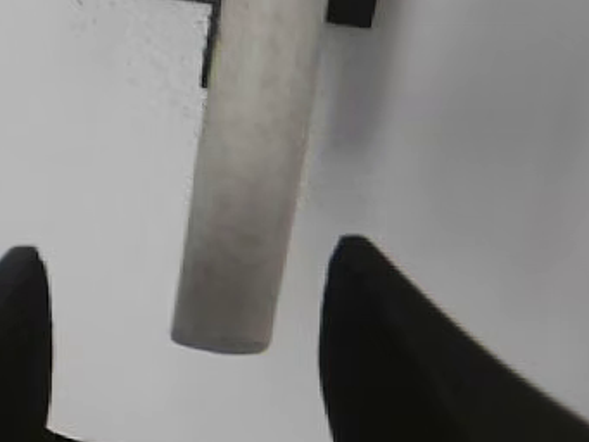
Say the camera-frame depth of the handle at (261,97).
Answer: About 14.0cm.
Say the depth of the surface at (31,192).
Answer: About 30.3cm.
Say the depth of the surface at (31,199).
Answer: About 30.5cm.
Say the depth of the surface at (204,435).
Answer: About 34.7cm.
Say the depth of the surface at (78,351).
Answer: About 33.0cm.
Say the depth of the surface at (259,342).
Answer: About 15.8cm.
